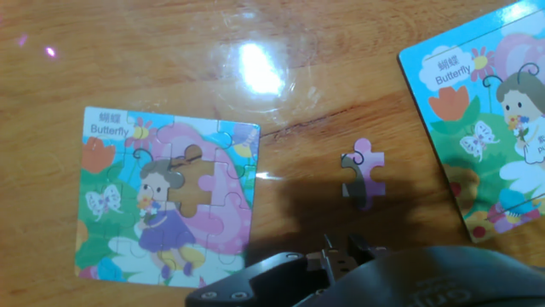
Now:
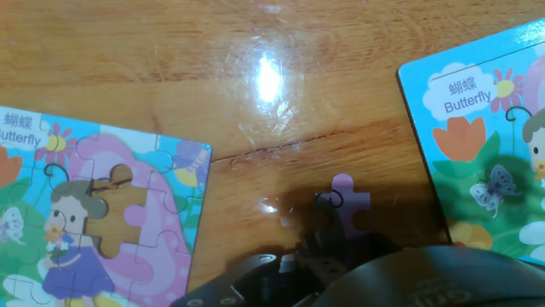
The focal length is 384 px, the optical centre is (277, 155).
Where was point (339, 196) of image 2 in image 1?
[360, 155]
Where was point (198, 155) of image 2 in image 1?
[250, 133]
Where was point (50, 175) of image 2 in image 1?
[138, 157]
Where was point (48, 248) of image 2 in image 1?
[141, 214]
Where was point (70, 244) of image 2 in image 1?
[158, 209]
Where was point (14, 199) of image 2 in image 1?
[111, 178]
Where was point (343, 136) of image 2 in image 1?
[360, 109]
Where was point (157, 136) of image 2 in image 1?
[218, 121]
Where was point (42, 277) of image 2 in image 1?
[138, 237]
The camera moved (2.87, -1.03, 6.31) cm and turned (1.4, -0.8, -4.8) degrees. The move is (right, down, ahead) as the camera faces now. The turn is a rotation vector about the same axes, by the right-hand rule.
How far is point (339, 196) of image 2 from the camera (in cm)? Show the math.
In image 1: (360, 155)
Lens distortion: small
With the camera's turn undone = (360, 155) rotated by (-1.4, 0.8, 4.8) degrees = (365, 172)
Parallax in x = 365 - 339 = 26 px
Pixels from centre = 365 - 277 = 88 px
Depth = (focal length * move right - pixels from centre * move ahead) / parallax = (384 * 2.87 - 88 * 6.31) / 26 = (1102.08 - 555.28) / 26 = 546.8 / 26 = 21.0 cm
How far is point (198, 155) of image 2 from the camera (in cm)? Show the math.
In image 1: (250, 133)
Lens distortion: small
With the camera's turn undone = (250, 133) rotated by (-1.4, 0.8, 4.8) degrees = (257, 140)
Parallax in x = 257 - 198 = 59 px
Pixels from centre = 257 - 277 = -20 px
Depth = (focal length * move right - pixels from centre * move ahead) / parallax = (384 * 2.87 - (-20) * 6.31) / 59 = (1102.08 - (-126.2)) / 59 = 1228.28 / 59 = 20.8 cm
